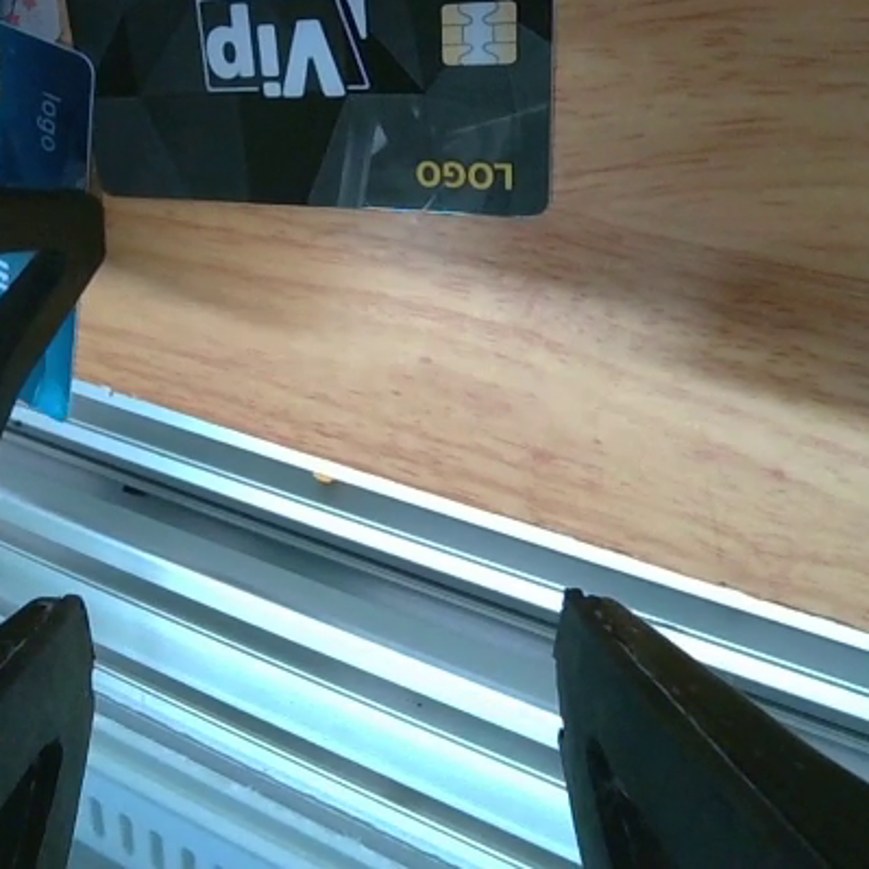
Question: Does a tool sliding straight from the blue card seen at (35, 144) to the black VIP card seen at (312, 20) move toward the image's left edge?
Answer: No

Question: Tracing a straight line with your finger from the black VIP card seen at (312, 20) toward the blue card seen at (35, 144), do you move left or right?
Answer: Left

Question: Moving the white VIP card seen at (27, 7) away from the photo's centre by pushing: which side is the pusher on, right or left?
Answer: Right

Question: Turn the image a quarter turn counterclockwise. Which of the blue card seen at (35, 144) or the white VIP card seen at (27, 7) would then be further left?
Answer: The white VIP card

